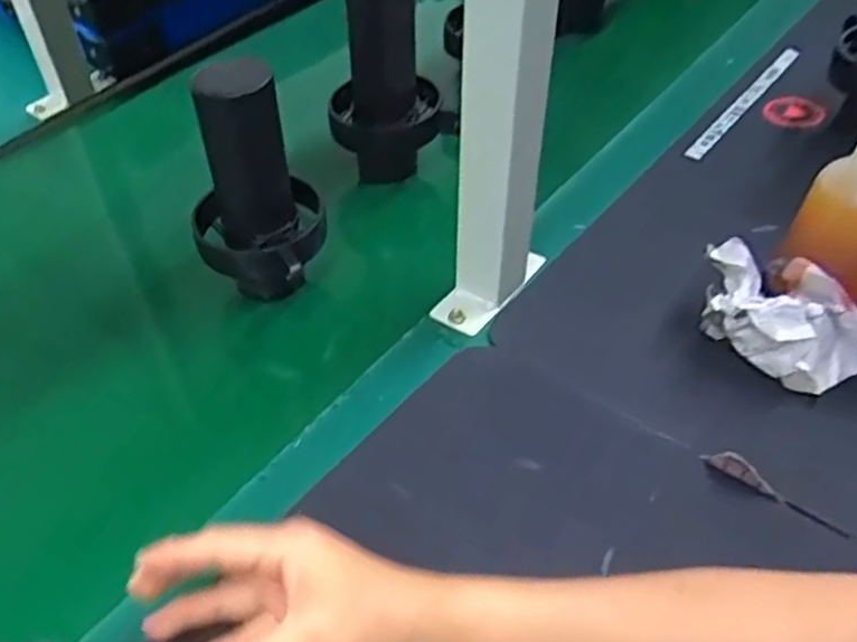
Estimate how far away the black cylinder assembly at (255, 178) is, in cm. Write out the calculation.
Endpoints: (201, 69), (288, 296)
Physical size ~ 17.2 cm
Apparent size = sqrt((288 - 201)**2 + (296 - 69)**2) = 243 px
Focal length ~ 740 px
Depth = focal length * physical size / apparent size = 740 * 17.2 / 243 = 52.4 cm
